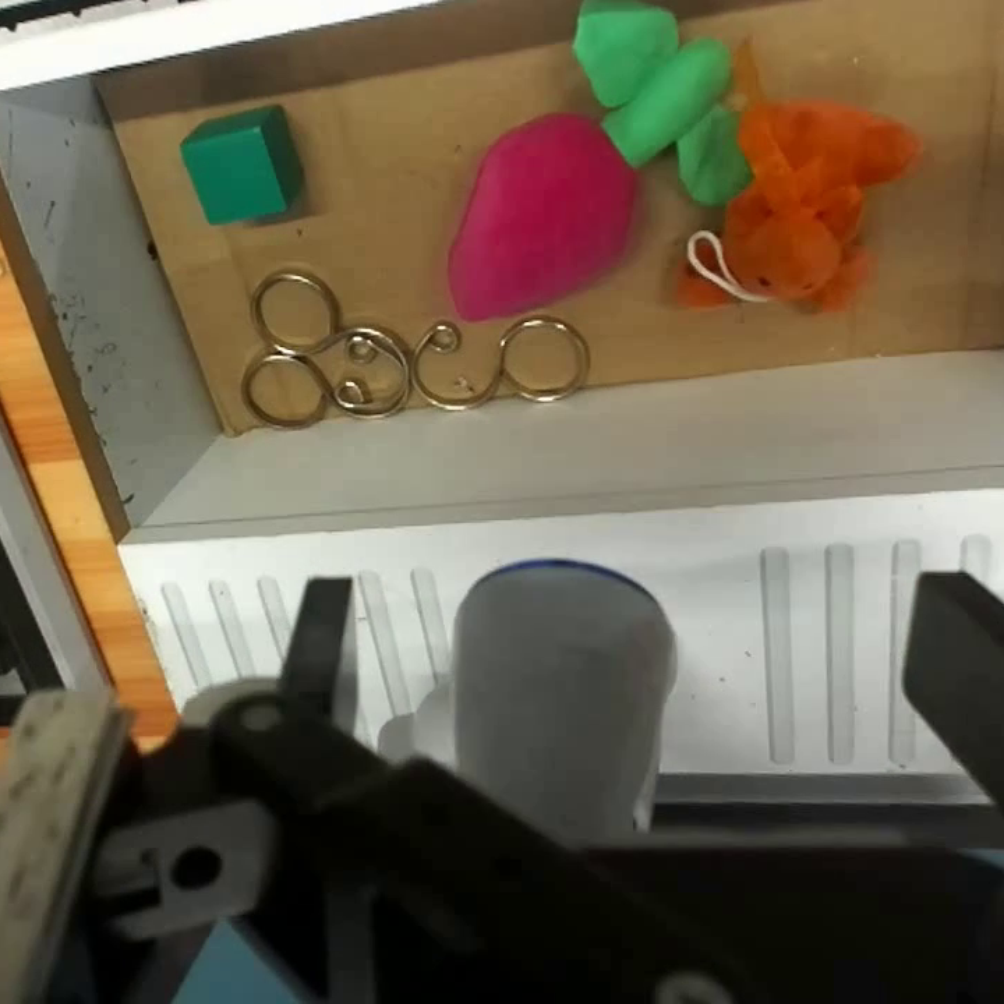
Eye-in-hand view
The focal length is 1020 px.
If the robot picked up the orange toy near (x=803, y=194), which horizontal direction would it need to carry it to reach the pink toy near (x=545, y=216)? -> left
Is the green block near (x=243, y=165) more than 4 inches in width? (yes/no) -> no
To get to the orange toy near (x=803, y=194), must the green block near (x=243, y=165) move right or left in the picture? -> right
